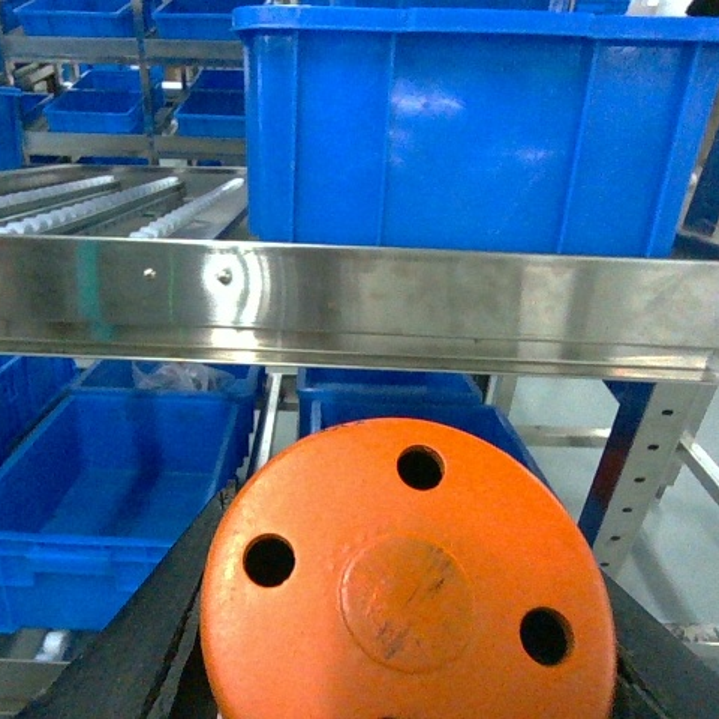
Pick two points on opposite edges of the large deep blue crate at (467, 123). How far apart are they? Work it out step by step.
Real size: about 32.0 cm
Edges: (246, 114), (703, 133)
Size in pixels = sqrt((703 - 246)^2 + (133 - 114)^2) = 457 px
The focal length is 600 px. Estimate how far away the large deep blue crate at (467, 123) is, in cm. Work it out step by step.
Depth = focal length * real size / size in pixels = 600 * 32.0 / 457 = 42.0 cm
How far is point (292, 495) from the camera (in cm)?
6.9
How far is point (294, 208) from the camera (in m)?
0.444
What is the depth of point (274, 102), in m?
0.416
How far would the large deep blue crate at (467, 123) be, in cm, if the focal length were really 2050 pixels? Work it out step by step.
Depth = focal length * real size / size in pixels = 2050 * 32.0 / 457 = 143.5 cm
